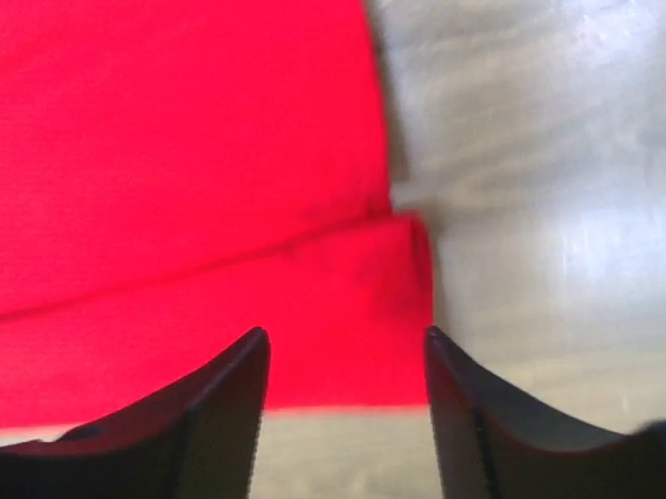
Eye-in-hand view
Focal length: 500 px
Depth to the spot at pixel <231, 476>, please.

Looks like 4.3 in.

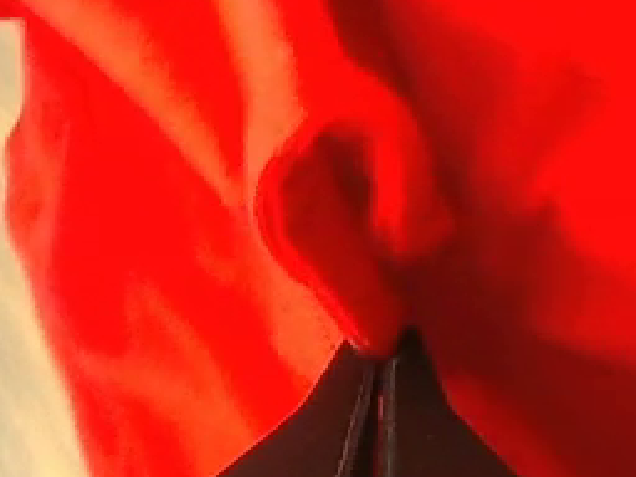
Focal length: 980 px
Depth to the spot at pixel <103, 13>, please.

Looks like 6.4 in.

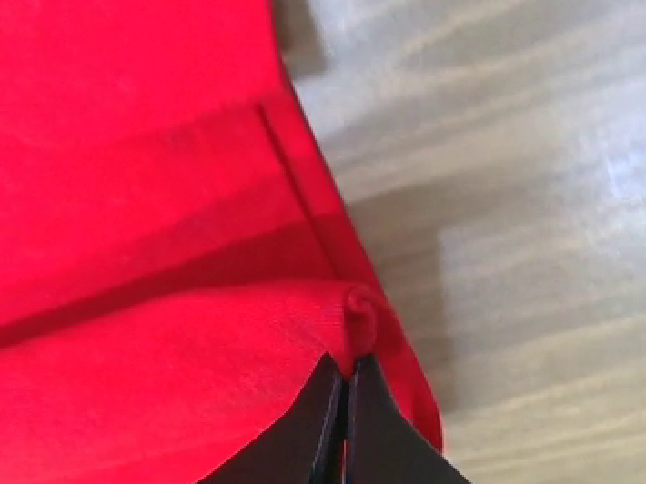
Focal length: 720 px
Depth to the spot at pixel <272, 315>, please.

Looks like 7.2 in.

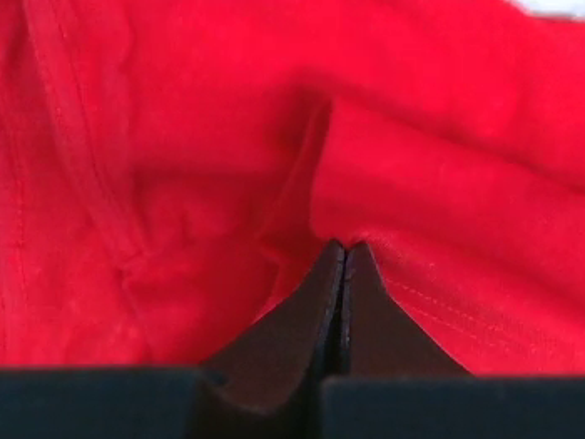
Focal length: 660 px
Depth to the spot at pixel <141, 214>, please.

Looks like 7.3 in.

